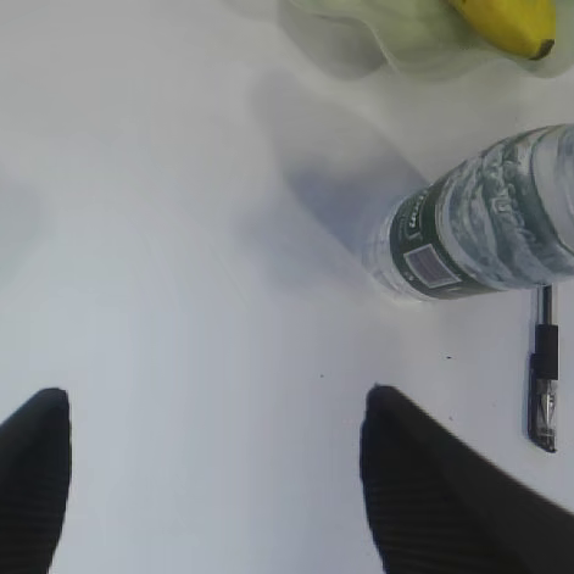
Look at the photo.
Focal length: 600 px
Q: Measuring distance in pixels from the image's bottom edge, which of the bottle at (x=506, y=222) or the banana is farther?
[a] the bottle
[b] the banana
A: b
Q: Which way, right or left, should the bottle at (x=506, y=222) be pushed, as seen from the camera, to bring it to the middle of the picture?
[a] right
[b] left
A: b
Q: If the banana must leave the photo by the nearest side, which way does it travel, left or right?
[a] left
[b] right
A: b
